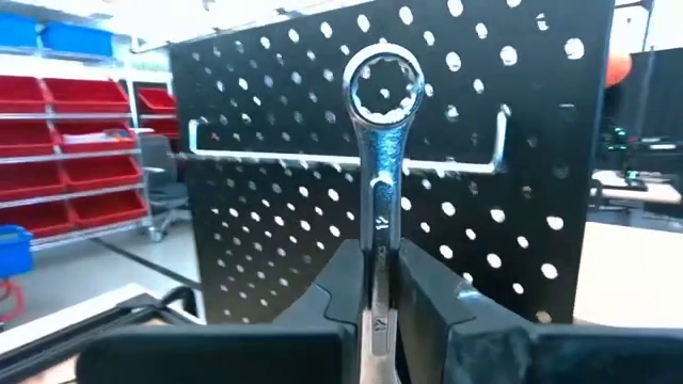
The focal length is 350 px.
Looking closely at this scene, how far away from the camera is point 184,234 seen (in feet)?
11.762

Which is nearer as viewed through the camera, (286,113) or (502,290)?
(502,290)

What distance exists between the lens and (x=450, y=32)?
0.174m

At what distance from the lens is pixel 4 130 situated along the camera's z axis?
263.9 centimetres

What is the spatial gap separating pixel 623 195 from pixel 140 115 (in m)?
3.956

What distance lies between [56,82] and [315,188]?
3767 mm

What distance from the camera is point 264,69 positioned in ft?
0.794

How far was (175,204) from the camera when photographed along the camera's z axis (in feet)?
11.861

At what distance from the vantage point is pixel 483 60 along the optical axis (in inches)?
6.62

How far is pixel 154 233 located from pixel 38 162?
110.1 centimetres

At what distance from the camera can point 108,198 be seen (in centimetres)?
318.3

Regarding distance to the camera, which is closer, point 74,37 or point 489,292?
point 489,292

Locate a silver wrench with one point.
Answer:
[381,160]

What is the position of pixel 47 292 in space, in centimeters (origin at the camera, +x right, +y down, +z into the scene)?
(-209.3, 69.5, 240.2)

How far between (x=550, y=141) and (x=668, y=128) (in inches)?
146.23

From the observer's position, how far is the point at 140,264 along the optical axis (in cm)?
286.9

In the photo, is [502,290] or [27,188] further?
[27,188]

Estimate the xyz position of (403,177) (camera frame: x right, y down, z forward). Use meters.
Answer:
(0.035, -0.010, 0.203)
